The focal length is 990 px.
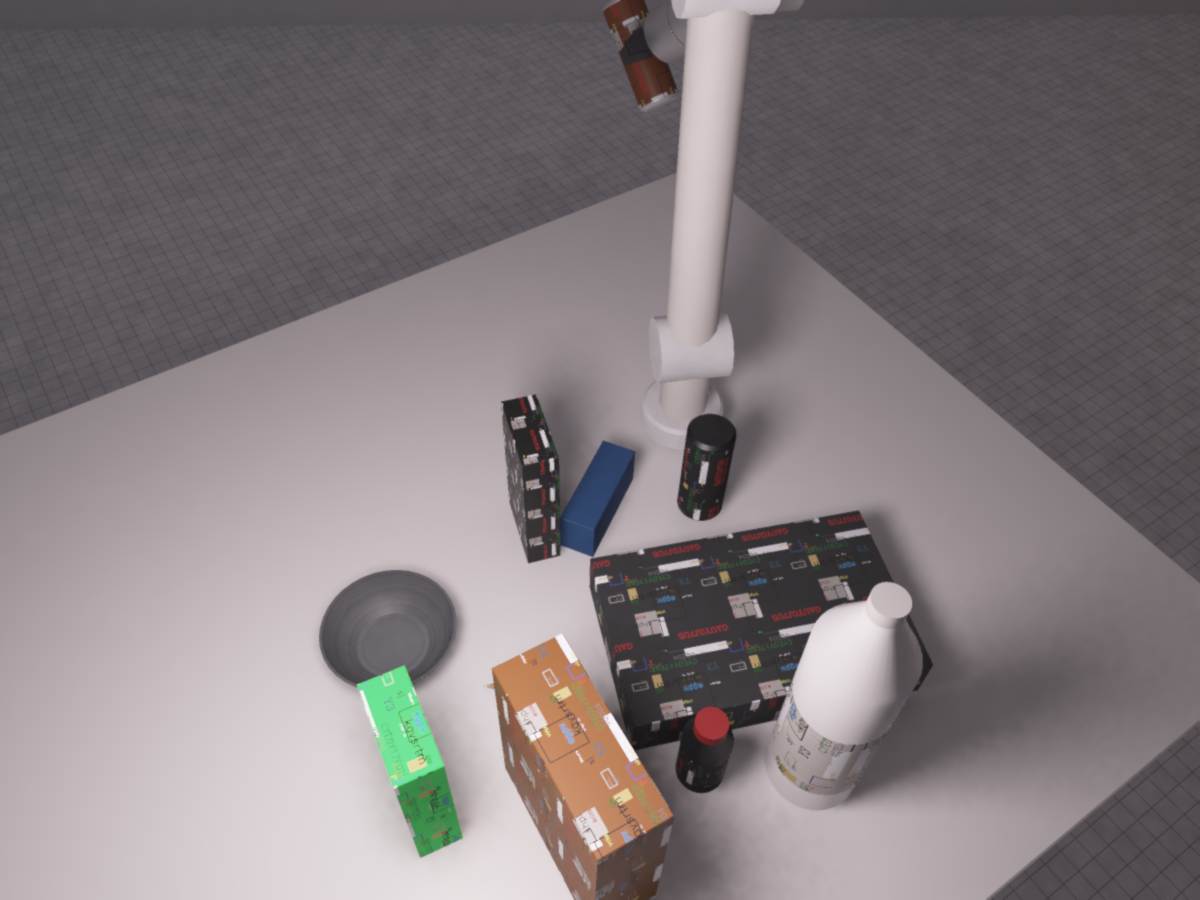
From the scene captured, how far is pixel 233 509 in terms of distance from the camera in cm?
112.9

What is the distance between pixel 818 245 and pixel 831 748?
2.11m

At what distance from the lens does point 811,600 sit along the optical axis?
39.52 inches

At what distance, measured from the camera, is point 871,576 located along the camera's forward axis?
102.4 centimetres

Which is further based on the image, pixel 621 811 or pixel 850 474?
pixel 850 474

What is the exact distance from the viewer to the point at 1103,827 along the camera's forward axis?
1730mm

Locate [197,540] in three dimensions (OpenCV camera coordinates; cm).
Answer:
(-45.0, 10.1, 110.1)

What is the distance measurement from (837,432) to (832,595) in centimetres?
28.1

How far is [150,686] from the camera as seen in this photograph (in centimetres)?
99.0

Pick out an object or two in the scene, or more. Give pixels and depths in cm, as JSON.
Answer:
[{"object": "can", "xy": [644, 72], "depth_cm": 122.1}, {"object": "bottle", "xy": [704, 750], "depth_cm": 87.2}]

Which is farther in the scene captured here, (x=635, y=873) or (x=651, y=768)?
(x=651, y=768)

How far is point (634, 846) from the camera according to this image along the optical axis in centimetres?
71.5

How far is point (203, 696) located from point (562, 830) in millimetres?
424

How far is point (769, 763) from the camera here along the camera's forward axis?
93.5cm

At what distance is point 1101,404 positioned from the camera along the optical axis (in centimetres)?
237.0

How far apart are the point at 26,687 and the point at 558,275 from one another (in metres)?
0.82

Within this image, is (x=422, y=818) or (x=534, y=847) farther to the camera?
(x=534, y=847)

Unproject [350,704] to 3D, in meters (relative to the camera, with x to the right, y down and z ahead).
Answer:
(-0.249, 0.254, 0.983)
